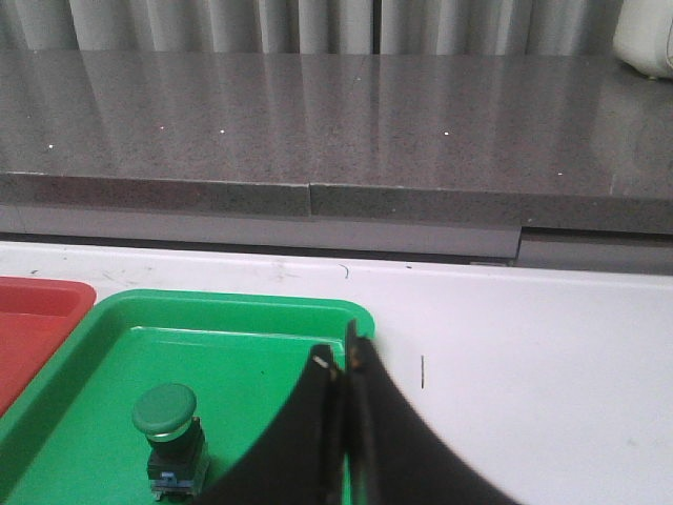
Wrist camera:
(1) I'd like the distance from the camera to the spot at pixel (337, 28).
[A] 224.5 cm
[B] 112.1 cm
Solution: B
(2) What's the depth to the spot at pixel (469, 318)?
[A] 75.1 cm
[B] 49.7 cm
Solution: B
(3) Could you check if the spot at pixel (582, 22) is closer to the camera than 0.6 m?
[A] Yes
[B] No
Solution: B
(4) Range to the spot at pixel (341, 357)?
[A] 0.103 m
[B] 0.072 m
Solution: A
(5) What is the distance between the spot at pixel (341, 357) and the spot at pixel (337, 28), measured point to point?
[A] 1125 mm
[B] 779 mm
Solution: A
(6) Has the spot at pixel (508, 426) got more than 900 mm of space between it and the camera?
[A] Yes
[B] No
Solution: B
